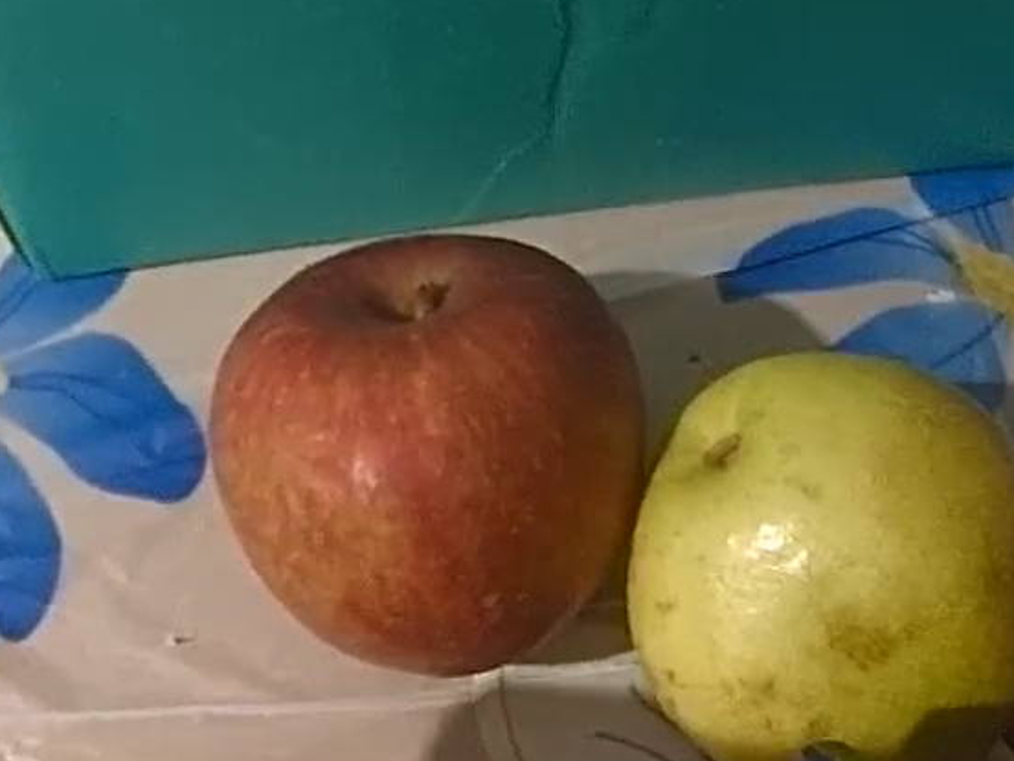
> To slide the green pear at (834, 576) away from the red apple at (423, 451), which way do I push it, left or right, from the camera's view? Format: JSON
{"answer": "right"}
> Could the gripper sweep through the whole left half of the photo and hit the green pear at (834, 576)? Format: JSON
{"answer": "no"}
